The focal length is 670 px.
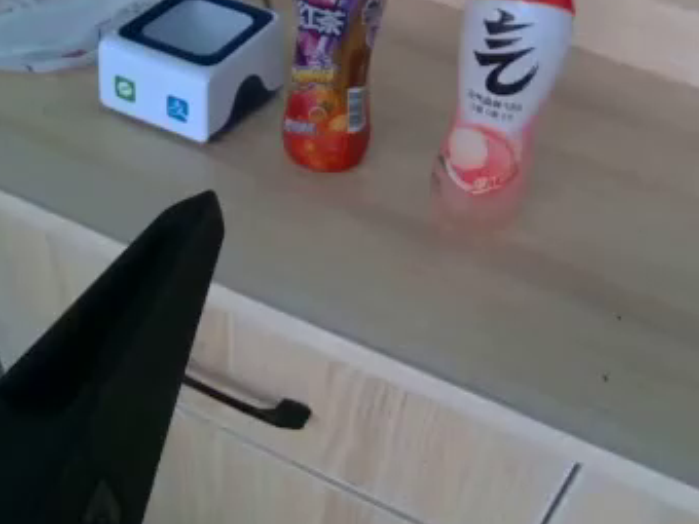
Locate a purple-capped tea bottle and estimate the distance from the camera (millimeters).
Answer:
[334, 33], 431 millimeters

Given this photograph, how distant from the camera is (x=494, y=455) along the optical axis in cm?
40.8

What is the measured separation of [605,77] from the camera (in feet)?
2.159

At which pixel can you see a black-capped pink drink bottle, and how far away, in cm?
(498, 64), 37.8 cm

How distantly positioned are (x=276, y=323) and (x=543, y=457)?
6.98 inches

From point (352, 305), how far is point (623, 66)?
0.448m

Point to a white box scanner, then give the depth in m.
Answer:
(190, 62), 0.493 m

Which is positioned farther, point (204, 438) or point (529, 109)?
point (204, 438)

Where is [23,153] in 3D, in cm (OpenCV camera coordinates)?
(-22.4, -7.7, 50.0)

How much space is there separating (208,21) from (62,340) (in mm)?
495

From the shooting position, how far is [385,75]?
624 mm

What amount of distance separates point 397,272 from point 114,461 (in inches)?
14.35

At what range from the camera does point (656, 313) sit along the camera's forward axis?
0.434 metres

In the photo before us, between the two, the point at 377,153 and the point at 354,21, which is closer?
the point at 354,21

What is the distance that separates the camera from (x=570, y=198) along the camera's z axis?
51.3cm

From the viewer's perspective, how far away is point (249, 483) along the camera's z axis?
1.877ft

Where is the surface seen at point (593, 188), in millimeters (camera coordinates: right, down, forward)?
(196, -60, 524)

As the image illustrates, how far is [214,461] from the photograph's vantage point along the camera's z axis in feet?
1.885

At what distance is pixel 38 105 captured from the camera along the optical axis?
54.3 cm

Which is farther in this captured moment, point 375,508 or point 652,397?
point 375,508
